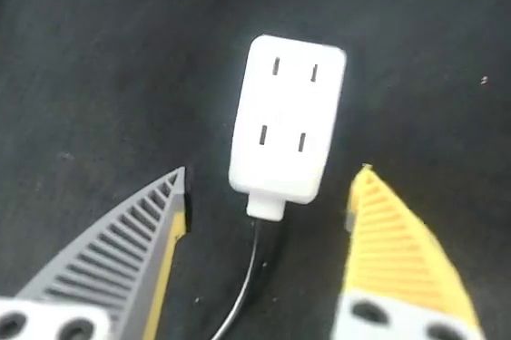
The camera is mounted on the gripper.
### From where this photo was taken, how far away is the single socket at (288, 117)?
119 mm

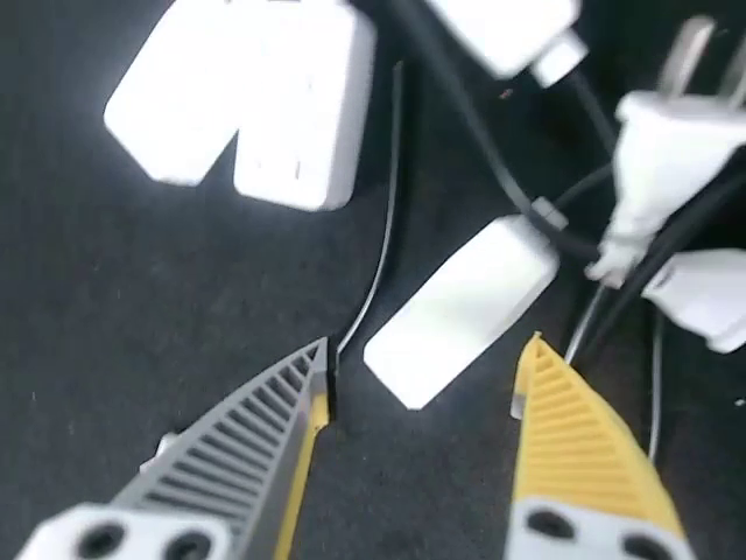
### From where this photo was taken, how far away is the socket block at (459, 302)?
125 mm

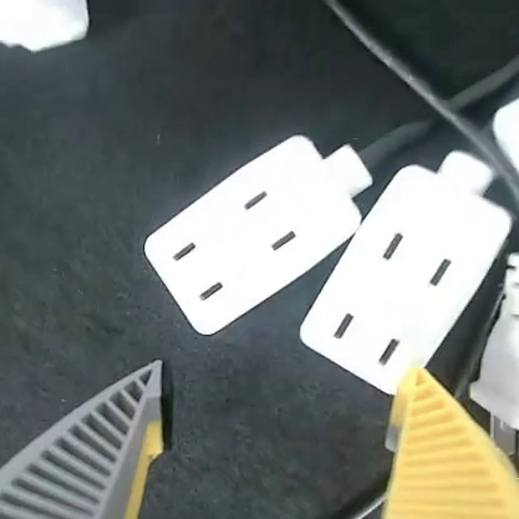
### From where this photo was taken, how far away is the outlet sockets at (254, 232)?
133 mm

